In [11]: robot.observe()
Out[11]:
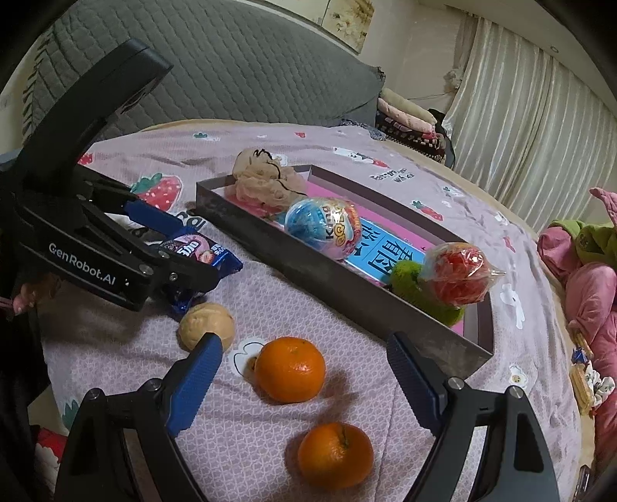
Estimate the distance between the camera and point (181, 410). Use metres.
0.063
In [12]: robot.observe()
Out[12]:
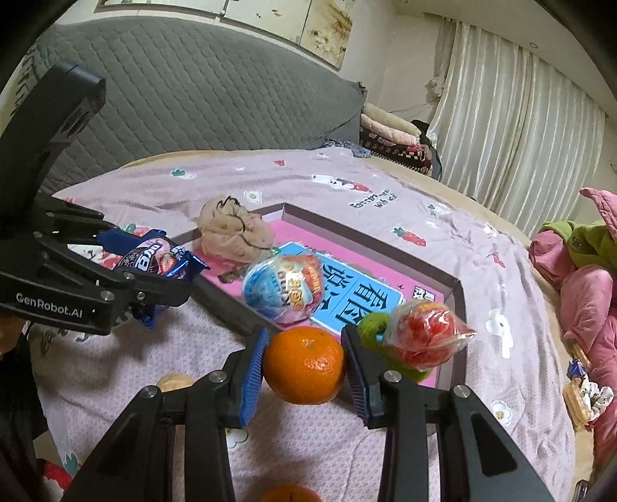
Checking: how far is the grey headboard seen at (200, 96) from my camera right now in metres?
0.606
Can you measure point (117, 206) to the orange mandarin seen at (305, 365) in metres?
0.401
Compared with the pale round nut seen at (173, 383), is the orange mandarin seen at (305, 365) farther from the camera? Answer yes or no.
no
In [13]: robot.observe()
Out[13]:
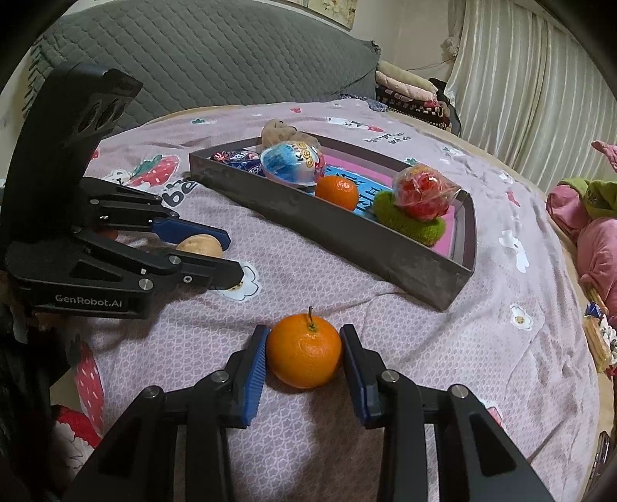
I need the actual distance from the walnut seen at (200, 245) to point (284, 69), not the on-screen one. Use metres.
1.125
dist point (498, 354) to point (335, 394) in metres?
0.126
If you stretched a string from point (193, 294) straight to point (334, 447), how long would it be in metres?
0.121
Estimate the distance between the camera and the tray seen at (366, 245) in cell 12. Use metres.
0.340
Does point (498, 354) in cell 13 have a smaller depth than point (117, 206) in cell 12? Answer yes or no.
yes
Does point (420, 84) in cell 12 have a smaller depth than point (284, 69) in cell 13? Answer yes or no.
no
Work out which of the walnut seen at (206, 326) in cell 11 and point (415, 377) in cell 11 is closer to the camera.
point (415, 377) in cell 11
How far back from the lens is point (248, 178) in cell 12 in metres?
0.524
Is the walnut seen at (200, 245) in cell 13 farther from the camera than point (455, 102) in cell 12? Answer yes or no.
no
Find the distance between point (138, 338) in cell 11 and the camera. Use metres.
0.117
